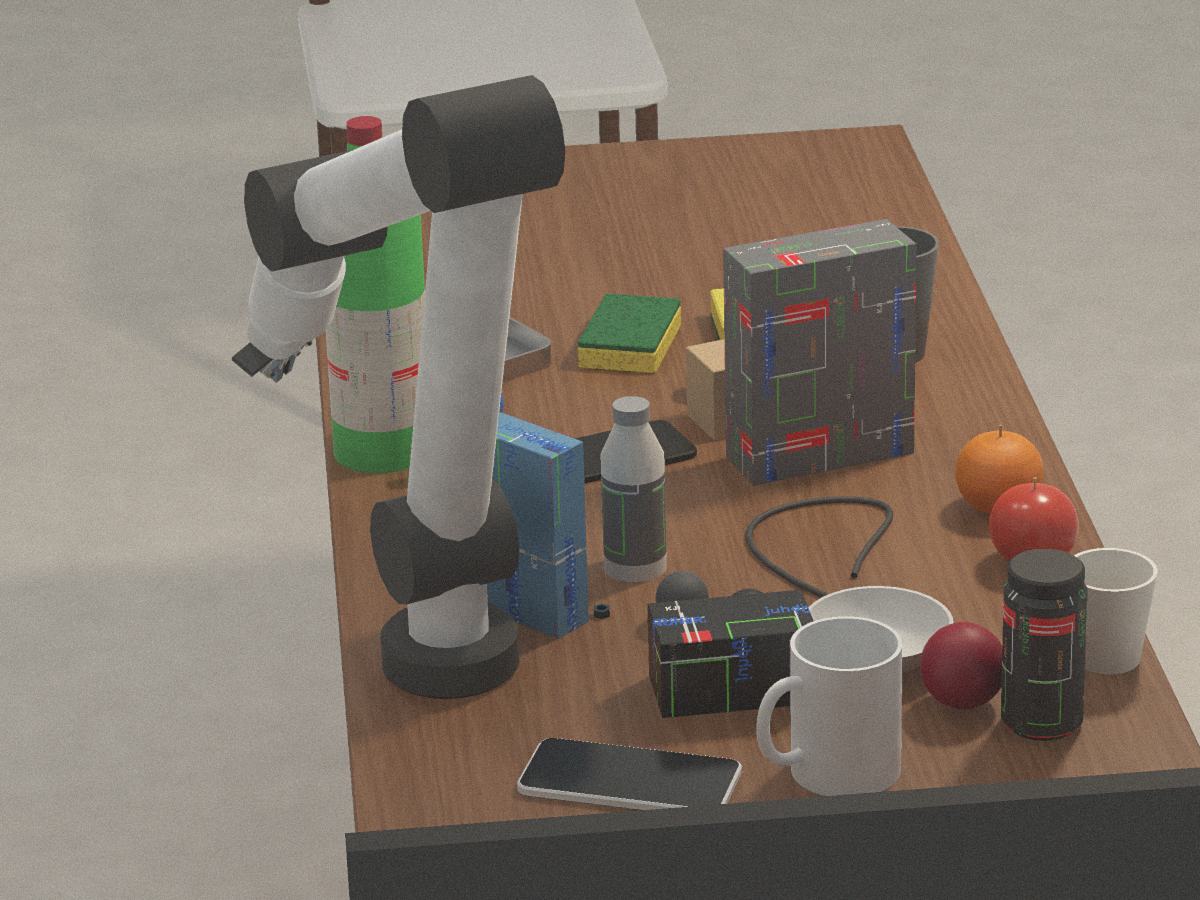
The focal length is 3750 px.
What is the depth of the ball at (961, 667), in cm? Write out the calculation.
Actual span ≈ 6.6 cm
Edge pixels: (961, 622), (961, 708)
Span in the image = 708 - 622 = 86 px
Distance from the camera = focal length * actual span / span in the image = 3750 * 6.6 / 86 = 287.8 cm
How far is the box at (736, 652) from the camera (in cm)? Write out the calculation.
Actual span ≈ 10.9 cm
Edge pixels: (649, 661), (789, 648)
Span in the image = sqrt((789 - 649)^2 + (661 - 648)^2) = 141 px
Distance from the camera = focal length * actual span / span in the image = 3750 * 10.9 / 141 = 289.9 cm
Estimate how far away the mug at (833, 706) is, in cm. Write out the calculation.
Actual span ≈ 10.6 cm
Edge pixels: (760, 706), (901, 706)
Span in the image = 901 - 760 = 141 px
Distance from the camera = focal length * actual span / span in the image = 3750 * 10.6 / 141 = 281.9 cm
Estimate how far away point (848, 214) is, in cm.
377.6
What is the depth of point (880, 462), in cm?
327.3
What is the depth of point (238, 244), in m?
5.40
